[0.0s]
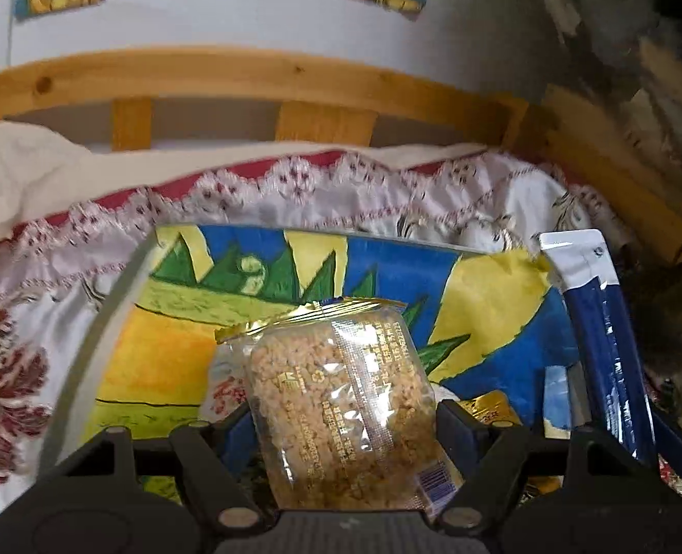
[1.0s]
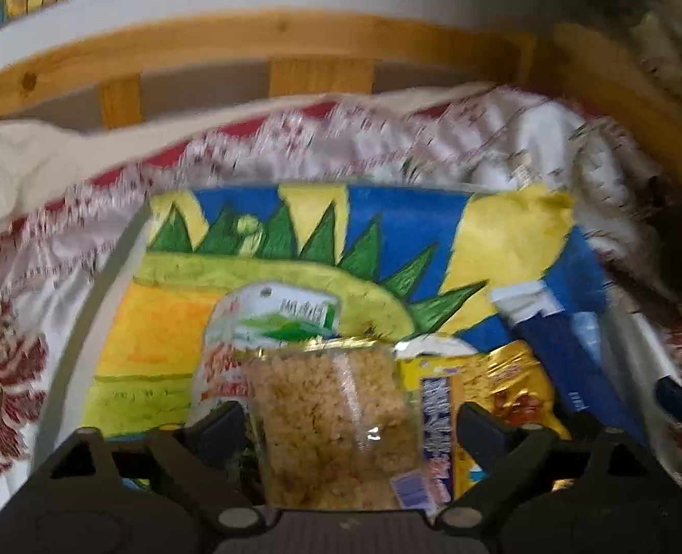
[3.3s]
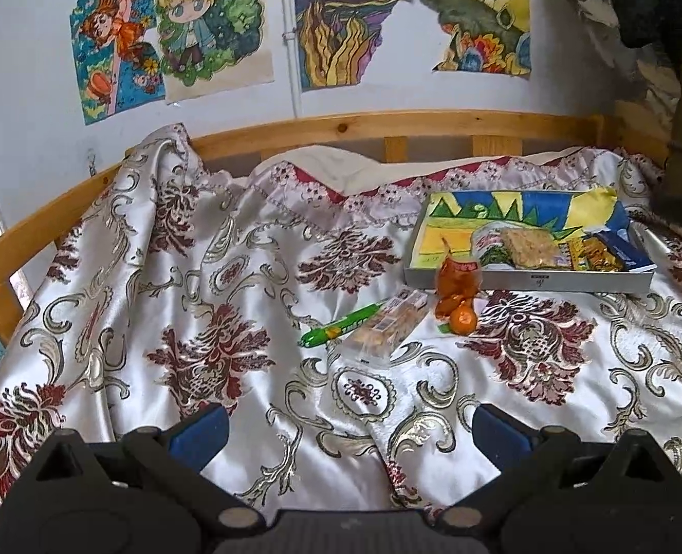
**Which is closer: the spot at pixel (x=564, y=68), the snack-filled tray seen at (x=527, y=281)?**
snack-filled tray seen at (x=527, y=281)

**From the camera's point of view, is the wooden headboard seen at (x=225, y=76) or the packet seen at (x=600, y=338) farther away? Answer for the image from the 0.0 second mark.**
wooden headboard

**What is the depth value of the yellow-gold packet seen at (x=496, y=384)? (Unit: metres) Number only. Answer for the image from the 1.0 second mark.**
0.194

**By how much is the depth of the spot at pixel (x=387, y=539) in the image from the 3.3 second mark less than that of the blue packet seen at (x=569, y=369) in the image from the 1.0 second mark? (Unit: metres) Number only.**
0.142

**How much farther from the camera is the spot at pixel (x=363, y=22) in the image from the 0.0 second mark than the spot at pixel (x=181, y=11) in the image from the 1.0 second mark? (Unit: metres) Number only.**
0.080

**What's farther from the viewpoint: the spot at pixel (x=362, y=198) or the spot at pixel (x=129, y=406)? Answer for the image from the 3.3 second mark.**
spot at pixel (x=362, y=198)

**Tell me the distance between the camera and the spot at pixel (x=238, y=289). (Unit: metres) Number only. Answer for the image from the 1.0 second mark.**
0.264

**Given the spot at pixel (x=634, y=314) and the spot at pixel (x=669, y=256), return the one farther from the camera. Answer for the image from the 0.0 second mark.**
spot at pixel (x=669, y=256)

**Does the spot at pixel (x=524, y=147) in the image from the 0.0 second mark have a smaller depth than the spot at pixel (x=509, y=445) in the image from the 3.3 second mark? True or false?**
False

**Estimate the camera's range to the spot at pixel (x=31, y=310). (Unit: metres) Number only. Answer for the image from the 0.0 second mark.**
0.250

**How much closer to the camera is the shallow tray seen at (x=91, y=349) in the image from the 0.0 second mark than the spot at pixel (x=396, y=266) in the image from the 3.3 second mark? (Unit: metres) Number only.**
0.339

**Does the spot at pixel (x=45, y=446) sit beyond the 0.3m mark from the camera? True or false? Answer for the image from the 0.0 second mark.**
False

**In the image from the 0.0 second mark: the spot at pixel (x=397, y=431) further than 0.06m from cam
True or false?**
True

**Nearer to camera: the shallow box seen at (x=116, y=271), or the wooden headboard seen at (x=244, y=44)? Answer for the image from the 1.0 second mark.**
shallow box

